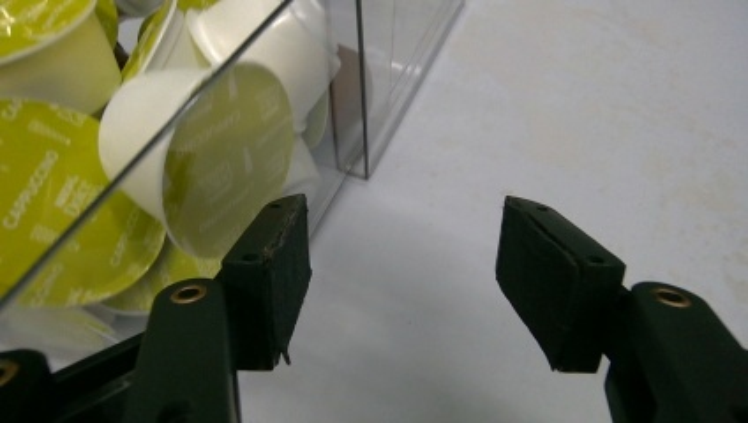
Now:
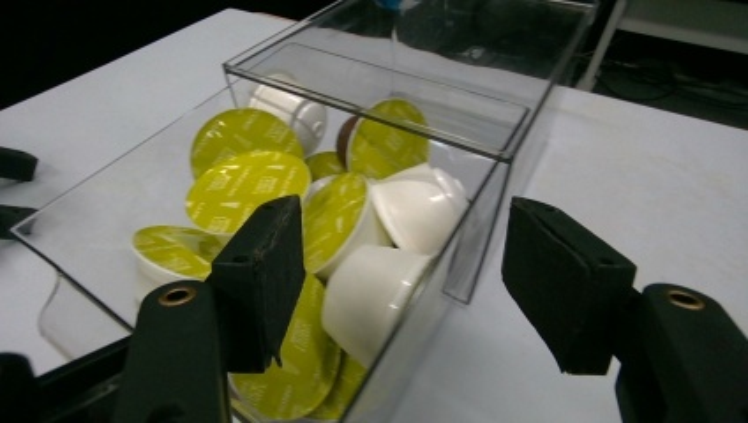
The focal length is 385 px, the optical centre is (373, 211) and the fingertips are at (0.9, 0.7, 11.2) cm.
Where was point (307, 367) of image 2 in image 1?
[97, 241]
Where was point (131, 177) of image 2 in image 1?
out of view
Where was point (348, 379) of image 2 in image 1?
[181, 261]
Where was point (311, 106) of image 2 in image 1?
out of view
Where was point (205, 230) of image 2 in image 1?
out of view
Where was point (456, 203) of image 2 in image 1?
[313, 32]
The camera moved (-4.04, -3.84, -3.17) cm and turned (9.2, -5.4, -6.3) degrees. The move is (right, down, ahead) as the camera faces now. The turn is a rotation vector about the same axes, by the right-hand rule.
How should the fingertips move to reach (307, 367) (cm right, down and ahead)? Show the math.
Same point in image 1: (97, 241)
Lens distortion: small
Corrected for the turn = (97, 241) rotated by (-9.2, 5.4, 6.3) degrees = (139, 273)
Parallax in x = 139 - 307 = -168 px
Pixels from centre = 139 - 373 = -234 px
Depth = (focal length · move right - pixels from centre · move ahead) / parallax = (385 · (-4.04) - (-234) · (-3.17)) / (-168) = (-1555.4 - 741.78) / (-168) = -2297.18 / (-168) = 13.7 cm
Right of the camera = (x - centre x) · depth / focal length = (307 - 373) · 13.7 / 385 = -2.3 cm
Down from the camera = (y - centre y) · depth / focal length = (367 - 211) · 13.7 / 385 = 5.6 cm
Offset = (right, down, depth) - fingertips = (-2.3, 5.6, 13.7) - (0.9, 0.7, 11.2) = (-3.2, 4.9, 2.5) cm
Would the fingertips close on that exact spot? no
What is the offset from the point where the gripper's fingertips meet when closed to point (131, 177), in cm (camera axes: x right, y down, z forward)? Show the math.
Same point in image 1: out of view, so can't triangulate
Depth by eye ≈ 16.9 cm
Right of the camera = (x - centre x) · depth / focal length = (131 - 373) · 16.9 / 385 = -10.6 cm
Down from the camera = (y - centre y) · depth / focal length = (177 - 211) · 16.9 / 385 = -1.5 cm
Offset = (right, down, depth) - fingertips = (-10.6, -1.5, 16.9) - (0.9, 0.7, 11.2) = (-11.5, -2.2, 5.7) cm
Would the fingertips close on that exact spot? no
